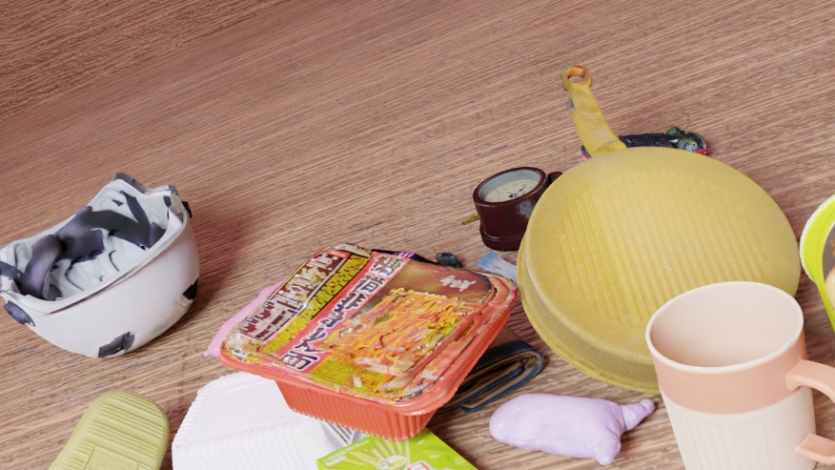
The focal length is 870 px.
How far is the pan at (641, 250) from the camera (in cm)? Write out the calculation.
Endpoints: (568, 114), (800, 269)
Real size ≈ 22.1 cm
Size in the image = √((800 − 568)² + (269 − 114)²) = 279 px
Depth = focal length × real size / size in the image = 870 × 22.1 / 279 = 68.9 cm
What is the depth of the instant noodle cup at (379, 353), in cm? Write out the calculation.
Endpoints: (207, 353), (516, 295)
Real size ≈ 23.5 cm
Size in the image = √((516 − 207)² + (353 − 295)²) = 314 px
Depth = focal length × real size / size in the image = 870 × 23.5 / 314 = 65.1 cm
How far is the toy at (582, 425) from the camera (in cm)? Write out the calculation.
Endpoints: (490, 417), (637, 426)
Real size ≈ 10.2 cm
Size in the image = √((637 − 490)² + (426 − 417)²) = 147 px
Depth = focal length × real size / size in the image = 870 × 10.2 / 147 = 60.4 cm
